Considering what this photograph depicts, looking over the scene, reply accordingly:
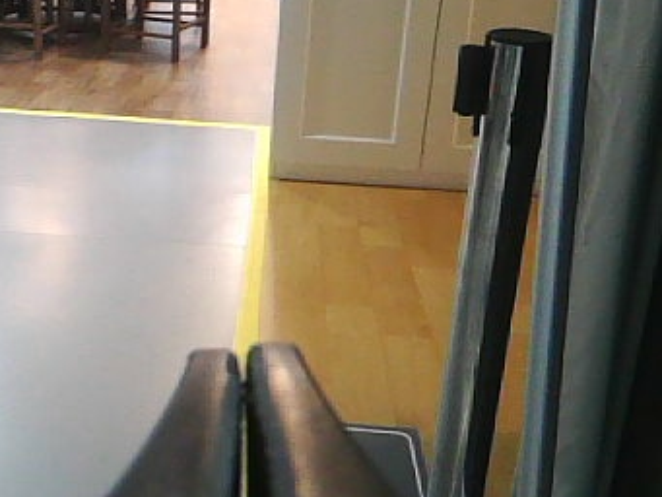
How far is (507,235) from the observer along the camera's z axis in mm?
989

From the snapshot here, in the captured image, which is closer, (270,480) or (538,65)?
(270,480)

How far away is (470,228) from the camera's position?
3.351 ft

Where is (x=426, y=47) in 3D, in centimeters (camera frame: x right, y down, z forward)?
(29.3, -61.7, 295.5)

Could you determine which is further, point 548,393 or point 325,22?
point 325,22

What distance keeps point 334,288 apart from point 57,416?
0.848 meters

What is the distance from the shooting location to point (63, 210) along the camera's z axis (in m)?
2.698

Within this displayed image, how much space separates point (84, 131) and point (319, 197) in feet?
3.230

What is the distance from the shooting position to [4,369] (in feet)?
6.321

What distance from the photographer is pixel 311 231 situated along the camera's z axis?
8.937ft

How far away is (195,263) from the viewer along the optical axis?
2473mm

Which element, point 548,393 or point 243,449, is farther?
point 548,393

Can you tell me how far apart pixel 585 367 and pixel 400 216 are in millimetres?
1644

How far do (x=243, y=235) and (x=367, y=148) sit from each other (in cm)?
64.2

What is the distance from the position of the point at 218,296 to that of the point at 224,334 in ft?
0.410

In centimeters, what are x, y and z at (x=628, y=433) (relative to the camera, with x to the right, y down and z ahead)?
(35.2, 21.9, 122.4)

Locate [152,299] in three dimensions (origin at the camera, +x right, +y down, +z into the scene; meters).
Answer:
(-0.423, 0.123, 2.272)

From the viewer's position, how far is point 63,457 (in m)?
1.709

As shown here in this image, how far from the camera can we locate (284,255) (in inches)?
101.42

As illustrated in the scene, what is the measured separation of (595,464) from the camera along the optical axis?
1.251 metres

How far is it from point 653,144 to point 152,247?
1.655m

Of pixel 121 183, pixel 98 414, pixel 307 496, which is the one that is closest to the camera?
pixel 307 496

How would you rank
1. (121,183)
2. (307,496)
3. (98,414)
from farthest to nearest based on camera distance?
(121,183) > (98,414) > (307,496)
